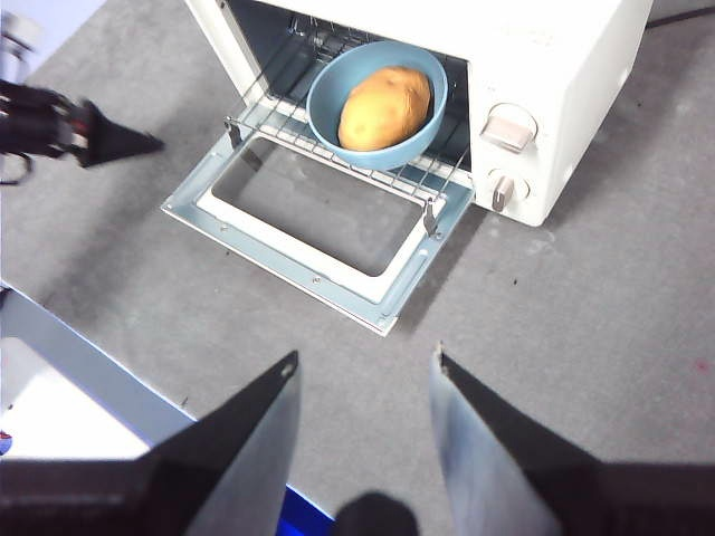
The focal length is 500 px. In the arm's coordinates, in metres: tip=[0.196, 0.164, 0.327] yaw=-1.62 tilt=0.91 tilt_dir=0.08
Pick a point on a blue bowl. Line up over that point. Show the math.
Blue bowl: pixel (325, 98)
Where the gripper would land: (426, 497)
Offset right in the image ~ -0.065 m
Offset up in the image ~ 0.309 m
Image right, in the arm's axes = (cos(yaw), sin(yaw)) = (cos(-1.62), sin(-1.62)) = (-0.049, -0.999)
Image up, in the arm's axes = (-sin(yaw), cos(yaw)) = (0.999, -0.049)
Move = offset right * image right + offset up * image up = -0.065 * (-0.049, -0.999) + 0.309 * (0.999, -0.049) = (0.312, 0.050) m
New position = tip + move = (0.196, 0.164) + (0.312, 0.050) = (0.508, 0.214) m
Length of the move = sqrt(0.312**2 + 0.050**2) = 0.316 m
Lined up already (within 0.02 m)? 0.316 >= 0.02, so no
